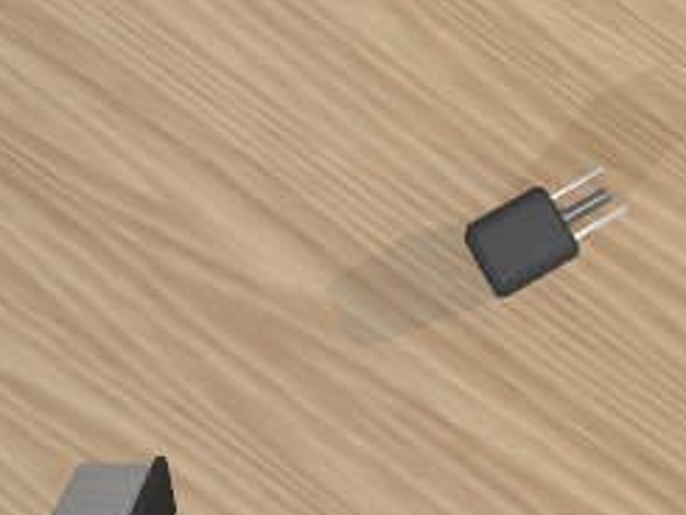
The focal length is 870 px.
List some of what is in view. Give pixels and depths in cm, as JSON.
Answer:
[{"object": "charger", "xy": [530, 236], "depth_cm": 22.8}]

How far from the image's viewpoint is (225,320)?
274mm

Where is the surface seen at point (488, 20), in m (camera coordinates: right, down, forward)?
(0.046, -0.075, 0.269)

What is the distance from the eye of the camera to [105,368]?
278 millimetres

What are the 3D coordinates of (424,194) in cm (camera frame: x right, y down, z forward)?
(2.5, -2.0, 26.8)

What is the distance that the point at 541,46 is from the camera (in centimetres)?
26.7

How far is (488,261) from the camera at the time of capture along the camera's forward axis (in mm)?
229

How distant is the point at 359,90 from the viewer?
0.273 m

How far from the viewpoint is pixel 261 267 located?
27.4 centimetres

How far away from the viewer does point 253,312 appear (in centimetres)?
27.3

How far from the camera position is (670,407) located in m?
0.255
